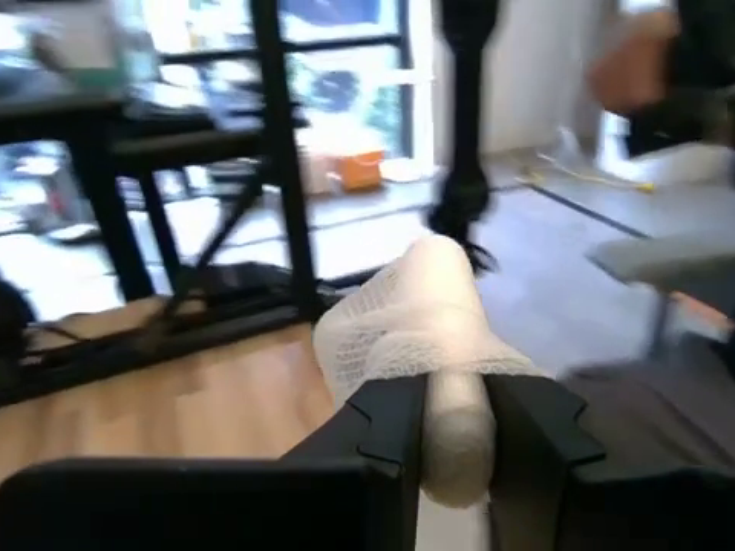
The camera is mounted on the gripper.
Question: Tell me the distance from the camera to the point at (368, 80).
Options: 623.5 centimetres | 332.7 centimetres
Answer: 332.7 centimetres

Question: Next: the point at (170, 123) or the point at (476, 357), which is closer to the camera?
Options: the point at (476, 357) | the point at (170, 123)
Answer: the point at (476, 357)

Question: So how far away from us is the point at (486, 257) in this picture?
Options: 78.9 centimetres | 122.0 centimetres
Answer: 78.9 centimetres

Question: Depth of the point at (637, 211) from the viewer?
Options: 68.3 centimetres | 528.7 centimetres | 135.2 centimetres | 267.3 centimetres
Answer: 267.3 centimetres

